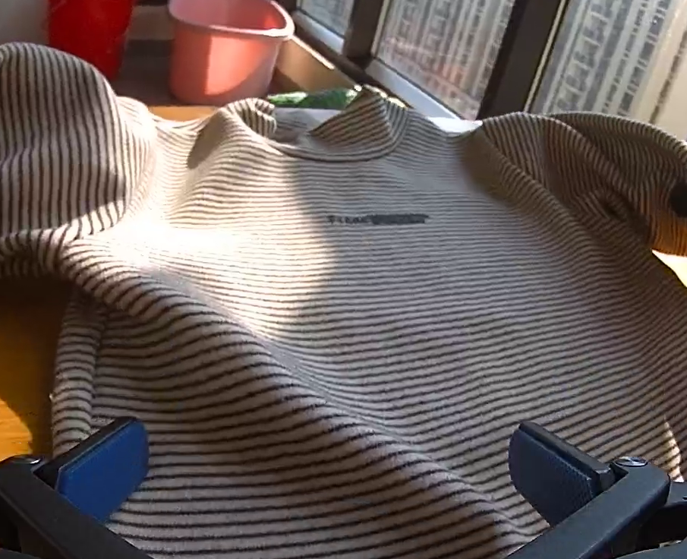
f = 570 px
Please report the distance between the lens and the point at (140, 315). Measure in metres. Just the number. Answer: 0.169
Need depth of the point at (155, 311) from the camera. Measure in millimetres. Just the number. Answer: 167
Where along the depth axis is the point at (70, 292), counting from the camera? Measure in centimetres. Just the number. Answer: 19.7
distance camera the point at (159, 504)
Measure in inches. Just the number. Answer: 5.1
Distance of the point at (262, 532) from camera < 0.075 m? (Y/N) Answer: N
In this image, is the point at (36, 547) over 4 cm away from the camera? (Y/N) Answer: Y
